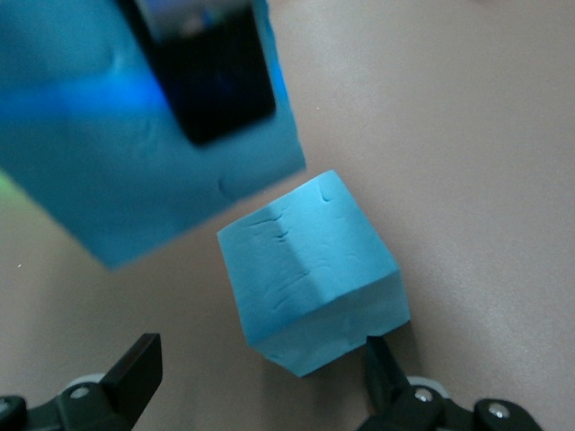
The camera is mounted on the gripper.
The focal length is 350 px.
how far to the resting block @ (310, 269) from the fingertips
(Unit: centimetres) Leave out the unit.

5.2

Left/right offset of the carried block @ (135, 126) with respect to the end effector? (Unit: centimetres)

3.8 to the left

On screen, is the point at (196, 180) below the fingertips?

no

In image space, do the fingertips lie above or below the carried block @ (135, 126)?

below

